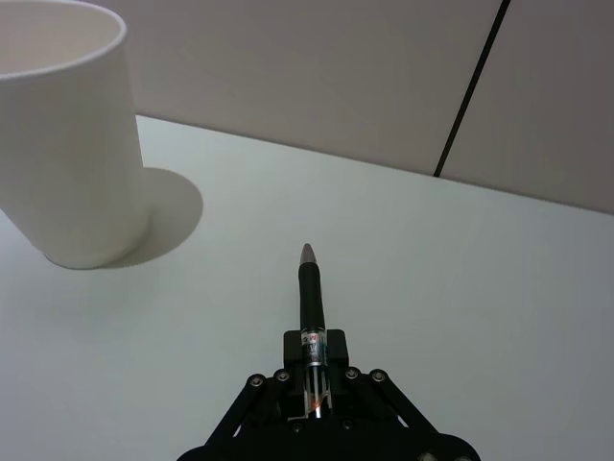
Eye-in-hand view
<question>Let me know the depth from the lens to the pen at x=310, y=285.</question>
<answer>17.9 cm</answer>
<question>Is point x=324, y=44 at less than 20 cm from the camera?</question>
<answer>no</answer>
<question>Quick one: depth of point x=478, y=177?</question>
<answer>28.6 cm</answer>
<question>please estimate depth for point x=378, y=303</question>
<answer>22.1 cm</answer>
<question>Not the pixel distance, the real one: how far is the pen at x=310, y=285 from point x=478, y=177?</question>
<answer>18.1 cm</answer>
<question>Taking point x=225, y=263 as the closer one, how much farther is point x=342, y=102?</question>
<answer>4.4 cm</answer>
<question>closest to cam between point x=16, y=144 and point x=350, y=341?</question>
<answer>point x=16, y=144</answer>
